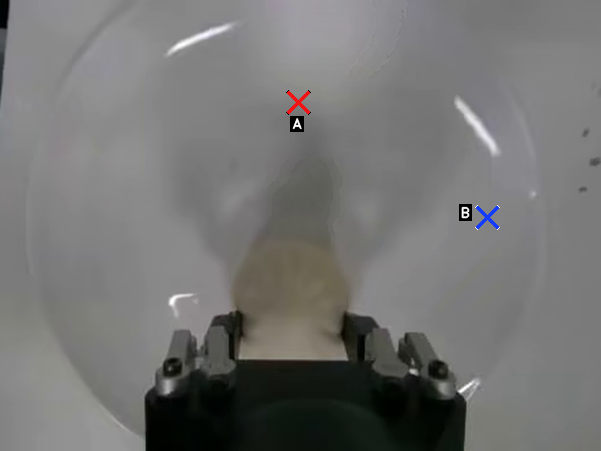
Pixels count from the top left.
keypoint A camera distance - 10 inches
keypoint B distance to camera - 11 inches
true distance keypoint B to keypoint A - 6 inches
